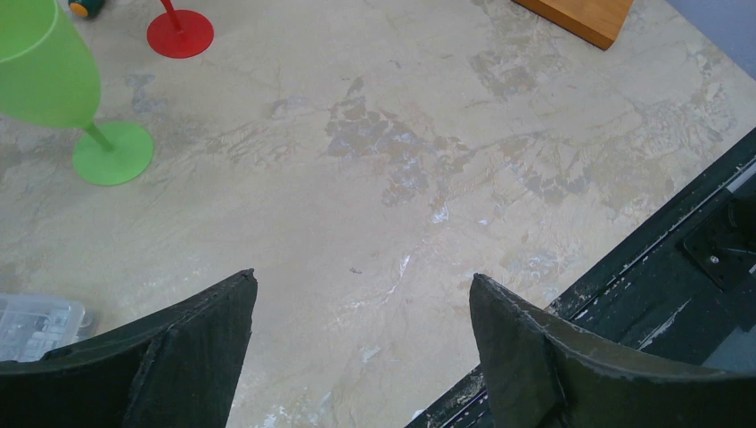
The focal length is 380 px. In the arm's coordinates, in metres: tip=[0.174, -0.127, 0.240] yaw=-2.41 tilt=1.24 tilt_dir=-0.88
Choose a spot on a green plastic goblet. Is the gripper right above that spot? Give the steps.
Green plastic goblet: pixel (48, 67)
Where the gripper would land: (343, 337)
Offset right in the image ≈ -0.204 m
Offset up in the image ≈ 0.154 m
Image right, in the arm's axes = (cos(yaw), sin(yaw)) = (cos(-2.41), sin(-2.41)) = (-0.744, -0.668)
Image up, in the arm's axes = (-sin(yaw), cos(yaw)) = (0.668, -0.744)
Move = offset right × image right + offset up × image up = -0.204 × (-0.744, -0.668) + 0.154 × (0.668, -0.744) = (0.255, 0.022) m
Target = tip + move = (0.174, -0.127) + (0.255, 0.022) = (0.429, -0.105) m
Length of the move = √(0.255² + 0.022²) = 0.256 m
Lined up (within 0.02 m)? 0.256 ≥ 0.02, so no
